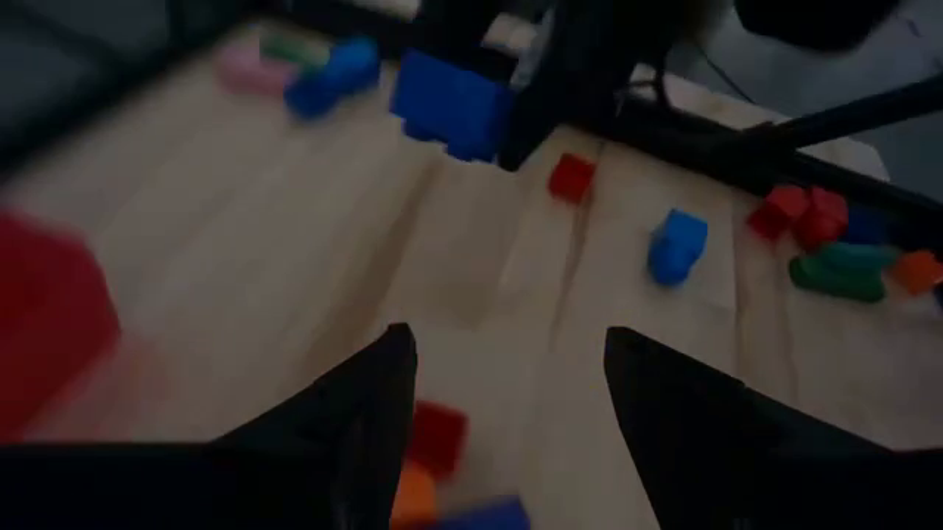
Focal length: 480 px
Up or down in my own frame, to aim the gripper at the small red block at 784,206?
down
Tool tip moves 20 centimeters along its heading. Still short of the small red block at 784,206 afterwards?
yes
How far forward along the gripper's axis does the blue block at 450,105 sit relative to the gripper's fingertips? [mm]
50
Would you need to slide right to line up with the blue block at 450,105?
no
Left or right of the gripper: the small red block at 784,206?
right
